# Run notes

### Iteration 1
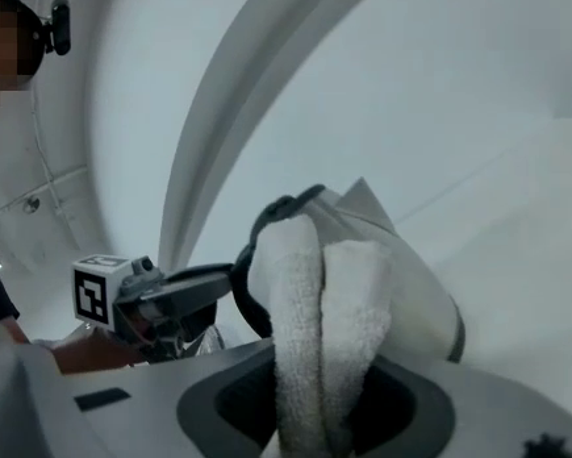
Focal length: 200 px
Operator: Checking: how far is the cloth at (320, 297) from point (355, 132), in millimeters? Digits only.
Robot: 533
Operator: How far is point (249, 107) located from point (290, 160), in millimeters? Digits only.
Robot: 234

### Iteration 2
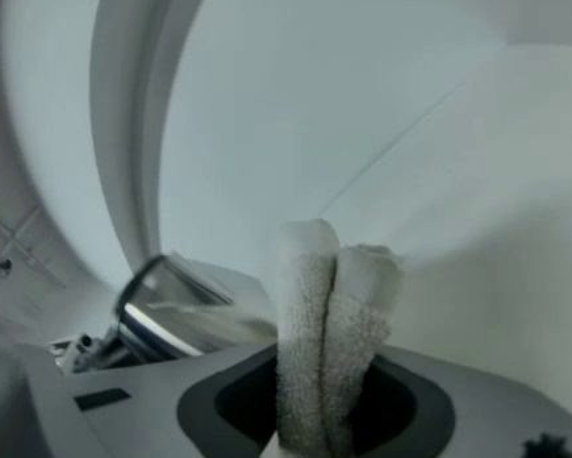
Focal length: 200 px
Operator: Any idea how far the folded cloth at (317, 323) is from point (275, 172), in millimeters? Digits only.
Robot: 509
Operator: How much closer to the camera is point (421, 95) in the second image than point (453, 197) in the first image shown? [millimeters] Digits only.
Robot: 77

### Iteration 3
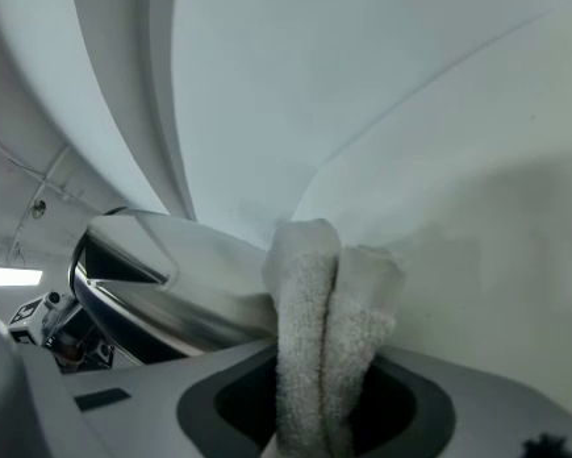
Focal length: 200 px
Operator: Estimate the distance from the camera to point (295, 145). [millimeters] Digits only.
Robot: 559
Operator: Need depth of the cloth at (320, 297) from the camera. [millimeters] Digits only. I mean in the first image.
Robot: 77
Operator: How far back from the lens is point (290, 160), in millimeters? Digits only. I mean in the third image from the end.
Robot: 636

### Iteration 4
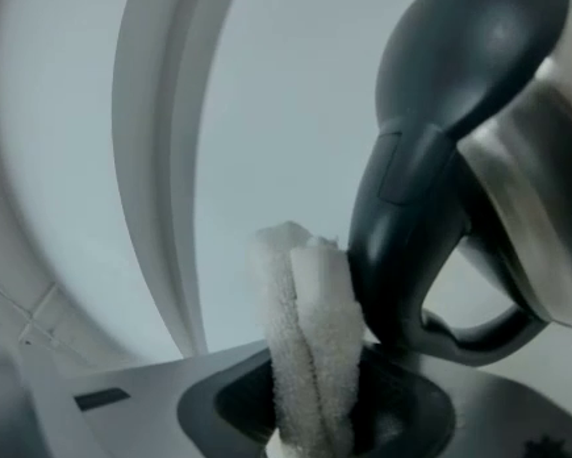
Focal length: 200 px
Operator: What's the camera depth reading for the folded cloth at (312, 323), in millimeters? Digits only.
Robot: 73
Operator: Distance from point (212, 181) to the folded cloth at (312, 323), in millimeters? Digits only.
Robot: 592
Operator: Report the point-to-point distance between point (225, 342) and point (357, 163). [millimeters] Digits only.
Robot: 1488
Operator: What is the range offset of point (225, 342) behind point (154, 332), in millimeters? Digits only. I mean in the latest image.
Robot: 225
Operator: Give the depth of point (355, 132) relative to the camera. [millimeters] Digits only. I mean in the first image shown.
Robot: 489
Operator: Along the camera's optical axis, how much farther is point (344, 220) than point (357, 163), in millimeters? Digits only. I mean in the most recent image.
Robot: 107
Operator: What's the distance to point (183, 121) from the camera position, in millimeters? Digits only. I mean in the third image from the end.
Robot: 510
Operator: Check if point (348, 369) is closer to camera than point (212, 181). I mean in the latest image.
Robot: Yes.
